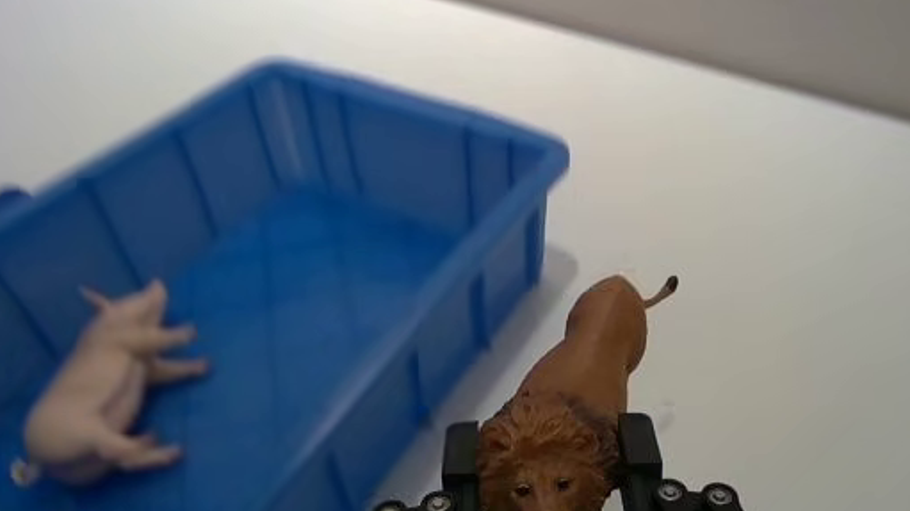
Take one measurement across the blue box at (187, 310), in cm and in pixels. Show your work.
True span ≈ 17.7 cm
Edges: (35, 198), (393, 462)
Span in pixels = sqrt((393 - 35)^2 + (462 - 198)^2) = 445 px
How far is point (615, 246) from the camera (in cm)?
37.0
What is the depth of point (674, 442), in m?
0.283
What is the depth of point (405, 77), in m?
0.502
